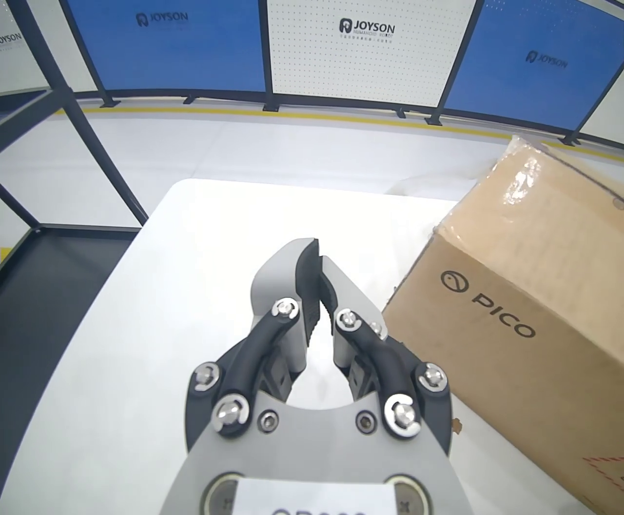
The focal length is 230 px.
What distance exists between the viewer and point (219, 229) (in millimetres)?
358

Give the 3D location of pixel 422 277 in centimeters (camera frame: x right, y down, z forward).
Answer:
(7.9, 1.5, 17.7)

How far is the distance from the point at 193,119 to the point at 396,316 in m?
2.256

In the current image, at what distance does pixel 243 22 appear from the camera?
154.0 centimetres

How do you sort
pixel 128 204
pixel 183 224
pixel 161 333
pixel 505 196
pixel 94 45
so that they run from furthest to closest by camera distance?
pixel 94 45 → pixel 128 204 → pixel 183 224 → pixel 161 333 → pixel 505 196

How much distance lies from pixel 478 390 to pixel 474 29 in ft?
7.889

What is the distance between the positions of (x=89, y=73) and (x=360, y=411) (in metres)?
2.949

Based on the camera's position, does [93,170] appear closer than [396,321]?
No

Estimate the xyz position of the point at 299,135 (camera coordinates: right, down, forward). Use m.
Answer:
(-0.152, -0.944, 1.783)

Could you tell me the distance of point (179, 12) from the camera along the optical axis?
146.9 cm

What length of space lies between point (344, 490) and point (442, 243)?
0.138 metres

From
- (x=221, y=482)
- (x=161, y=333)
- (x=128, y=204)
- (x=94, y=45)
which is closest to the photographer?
(x=221, y=482)

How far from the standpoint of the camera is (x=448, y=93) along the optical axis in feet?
6.189

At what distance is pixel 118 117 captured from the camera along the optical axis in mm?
1789

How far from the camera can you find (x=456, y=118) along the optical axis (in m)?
2.084

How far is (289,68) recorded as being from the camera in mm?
1782

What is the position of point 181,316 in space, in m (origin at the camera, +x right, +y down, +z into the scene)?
(-0.166, 0.072, 0.276)

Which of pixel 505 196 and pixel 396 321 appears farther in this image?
pixel 396 321

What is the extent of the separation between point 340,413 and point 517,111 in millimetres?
2909

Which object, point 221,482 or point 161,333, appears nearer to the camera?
point 221,482

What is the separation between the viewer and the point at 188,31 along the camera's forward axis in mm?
1565

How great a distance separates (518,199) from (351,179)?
1417 millimetres

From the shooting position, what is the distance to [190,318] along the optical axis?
27.5cm
